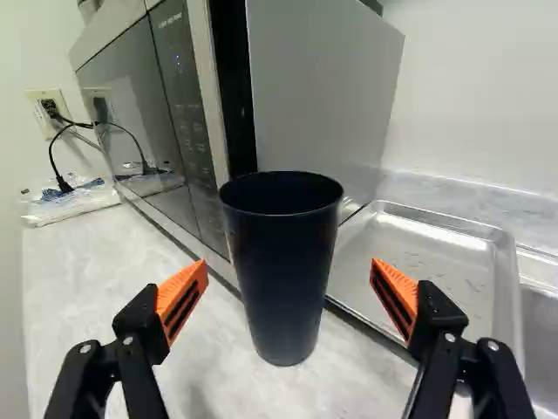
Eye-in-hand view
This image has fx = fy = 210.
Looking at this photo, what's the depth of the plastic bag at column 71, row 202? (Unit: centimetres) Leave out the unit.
47.3
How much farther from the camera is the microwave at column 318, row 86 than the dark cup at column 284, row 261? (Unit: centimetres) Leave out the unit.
8.6
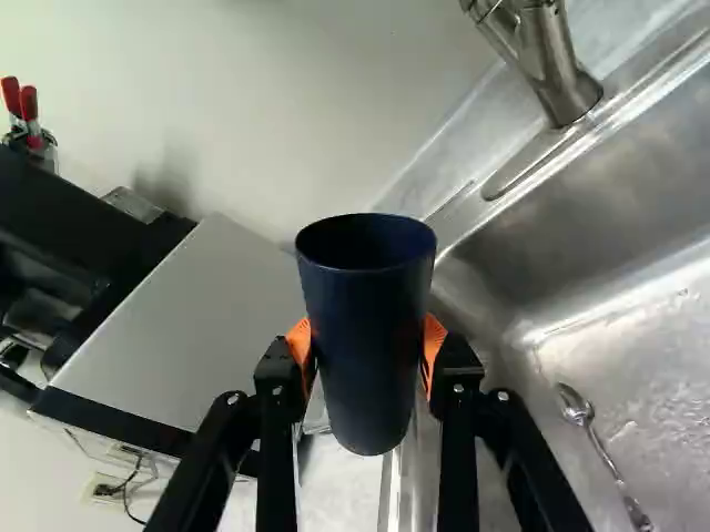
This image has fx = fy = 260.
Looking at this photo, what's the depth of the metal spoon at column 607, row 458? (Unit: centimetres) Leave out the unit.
28.5
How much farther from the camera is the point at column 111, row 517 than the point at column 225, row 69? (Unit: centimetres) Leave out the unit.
22.8
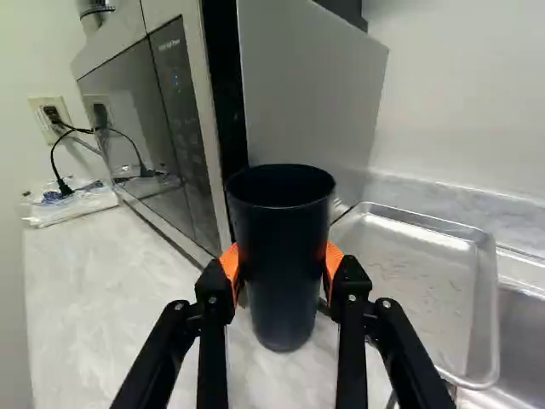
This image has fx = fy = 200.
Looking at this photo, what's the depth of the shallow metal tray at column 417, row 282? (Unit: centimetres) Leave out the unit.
29.5
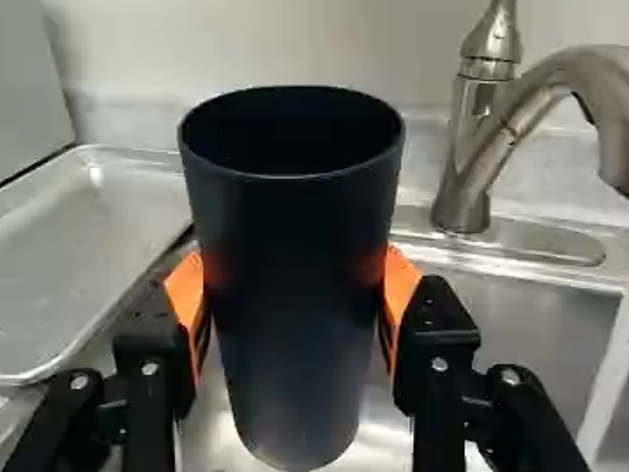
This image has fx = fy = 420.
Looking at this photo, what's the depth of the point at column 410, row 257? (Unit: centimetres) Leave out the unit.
40.4
